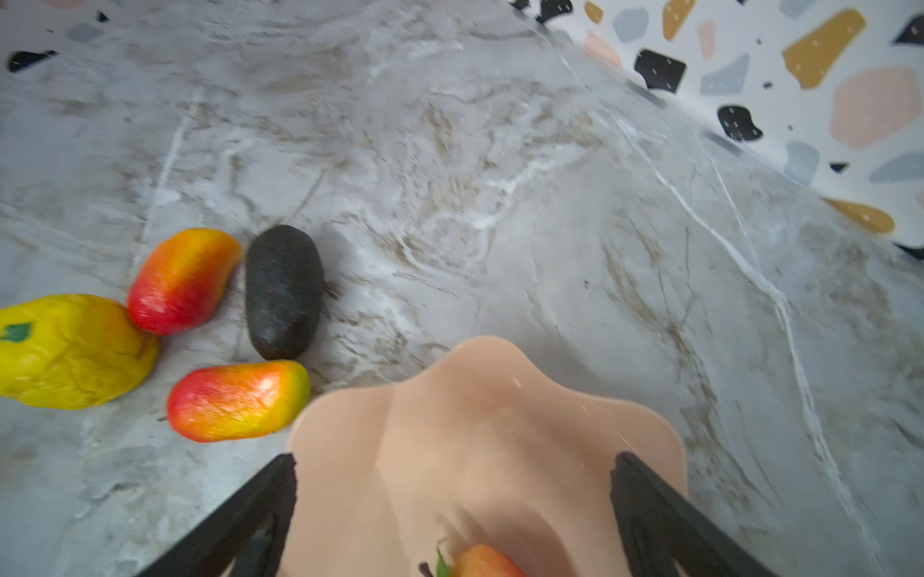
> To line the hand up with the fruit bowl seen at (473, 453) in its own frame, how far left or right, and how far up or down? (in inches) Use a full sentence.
The in-plane displacement from the gripper axis to the fruit bowl seen at (473, 453) amounts to 0.5 in right and 3.6 in down.
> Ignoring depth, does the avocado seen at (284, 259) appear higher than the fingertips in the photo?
Yes.
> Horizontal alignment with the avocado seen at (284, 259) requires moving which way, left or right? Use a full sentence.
From the hand's current position, the avocado seen at (284, 259) is to the left.
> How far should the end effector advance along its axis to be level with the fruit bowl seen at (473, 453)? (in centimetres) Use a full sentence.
The forward distance from the fingertips along the gripper's pointing direction to the fruit bowl seen at (473, 453) is 7.3 cm.
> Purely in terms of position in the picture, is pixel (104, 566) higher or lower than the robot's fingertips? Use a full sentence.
In the picture, pixel (104, 566) appears lower than the robot's fingertips.
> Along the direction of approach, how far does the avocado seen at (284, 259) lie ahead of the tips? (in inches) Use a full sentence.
Ignoring sideways offset, the avocado seen at (284, 259) is ahead of the fingertips along the gripper's pointing direction by 5.7 in.
